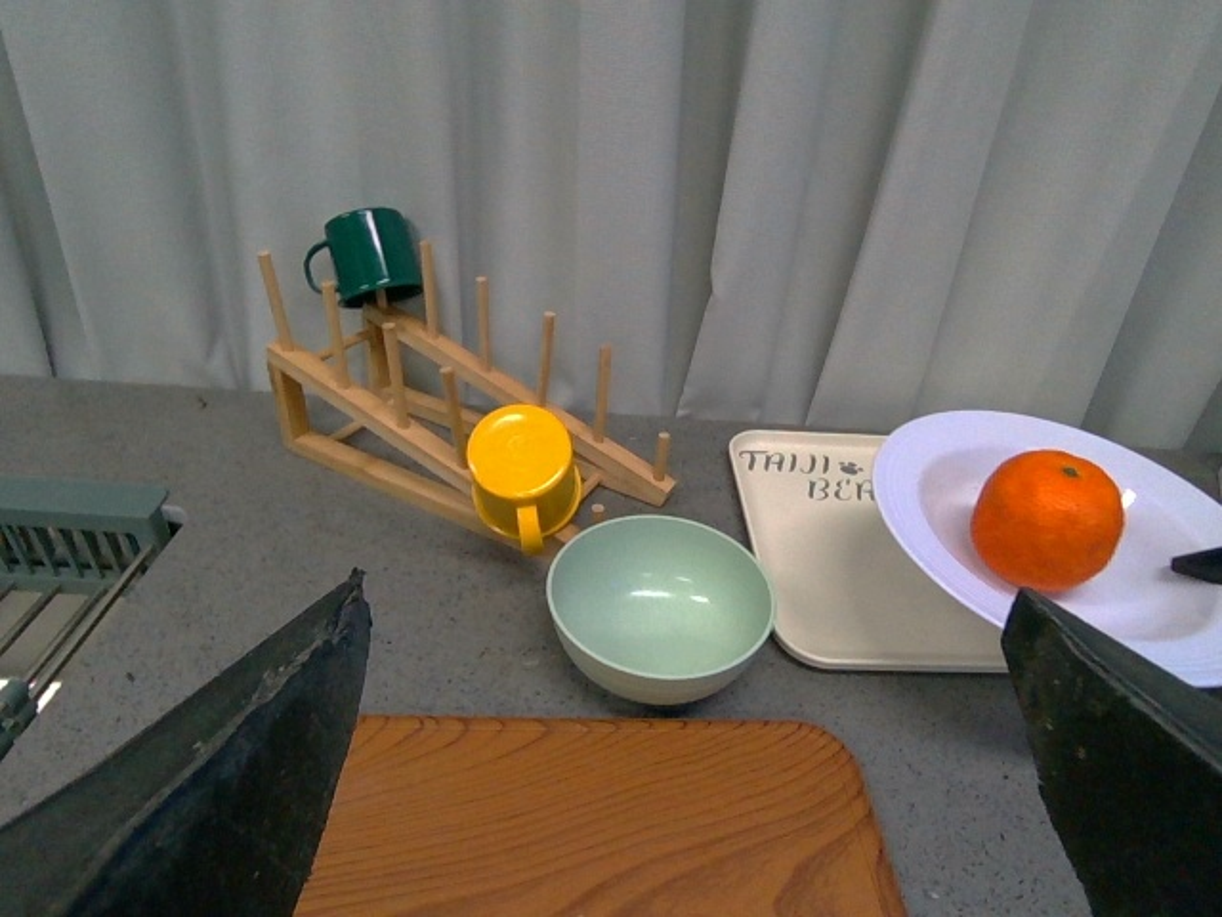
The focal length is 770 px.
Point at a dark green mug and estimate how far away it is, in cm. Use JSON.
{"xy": [367, 249], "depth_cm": 63.3}
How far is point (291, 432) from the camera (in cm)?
64.3
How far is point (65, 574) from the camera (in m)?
0.60
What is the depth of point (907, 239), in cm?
62.8
